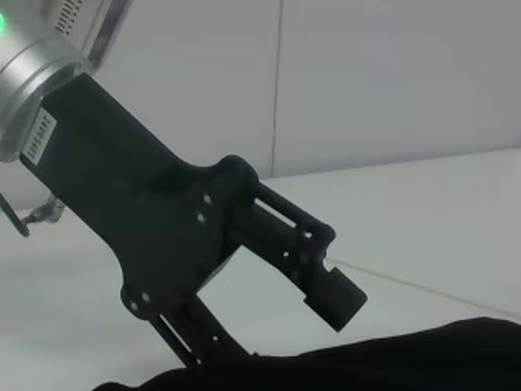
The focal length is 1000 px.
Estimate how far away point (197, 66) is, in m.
0.942
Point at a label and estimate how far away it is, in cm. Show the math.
Position in the image: (43, 129)
Edges: (30, 160), (49, 114)
Size in the image = √((49 − 30)² + (160 − 114)²) = 50 px
Real size ≈ 2.2 cm
Distance = focal length × real size ÷ size in the image = 1000 × 2.2 ÷ 50 = 44.0 cm
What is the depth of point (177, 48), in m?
0.923
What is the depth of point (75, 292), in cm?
62.3
